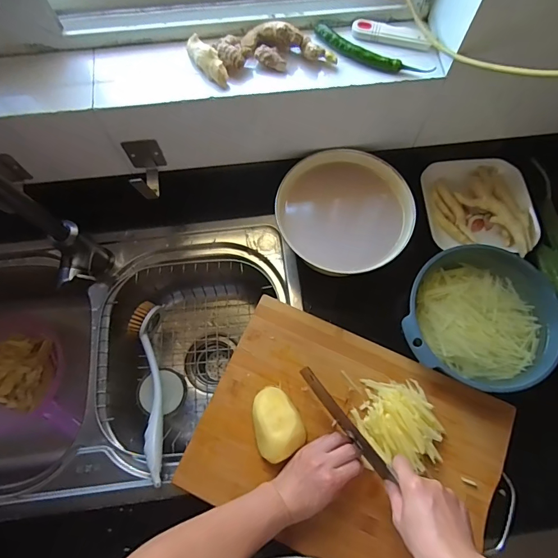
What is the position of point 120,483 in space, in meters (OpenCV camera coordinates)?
(-0.221, 0.285, 0.562)

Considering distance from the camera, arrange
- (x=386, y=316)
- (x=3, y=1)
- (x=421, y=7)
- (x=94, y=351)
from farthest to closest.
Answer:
(x=386, y=316), (x=94, y=351), (x=421, y=7), (x=3, y=1)

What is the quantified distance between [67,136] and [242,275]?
35.1 centimetres

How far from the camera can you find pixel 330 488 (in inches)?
18.66

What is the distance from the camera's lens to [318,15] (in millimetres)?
499

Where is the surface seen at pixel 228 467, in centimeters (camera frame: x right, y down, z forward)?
(-6.7, 25.0, 53.5)

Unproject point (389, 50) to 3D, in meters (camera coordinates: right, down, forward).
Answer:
(0.143, -0.294, 0.497)

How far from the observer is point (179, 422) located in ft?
2.251

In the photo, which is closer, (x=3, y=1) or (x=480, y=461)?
(x=3, y=1)

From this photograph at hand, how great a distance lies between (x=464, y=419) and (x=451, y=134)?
437mm

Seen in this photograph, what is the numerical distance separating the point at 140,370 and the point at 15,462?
28.5cm

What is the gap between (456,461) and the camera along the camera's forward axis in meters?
0.542

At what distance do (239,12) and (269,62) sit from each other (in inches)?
3.27

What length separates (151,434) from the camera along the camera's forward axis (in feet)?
1.890

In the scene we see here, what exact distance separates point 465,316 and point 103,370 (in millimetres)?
559

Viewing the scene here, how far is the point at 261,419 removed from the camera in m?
0.523

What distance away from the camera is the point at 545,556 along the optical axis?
50.23 inches

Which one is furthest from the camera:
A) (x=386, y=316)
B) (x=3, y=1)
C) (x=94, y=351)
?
(x=386, y=316)

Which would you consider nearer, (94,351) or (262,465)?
(262,465)

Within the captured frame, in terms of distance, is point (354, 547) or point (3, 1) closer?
point (3, 1)

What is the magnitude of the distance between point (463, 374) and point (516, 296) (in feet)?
0.494

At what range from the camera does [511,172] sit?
26.12 inches

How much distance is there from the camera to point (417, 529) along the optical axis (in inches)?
16.30
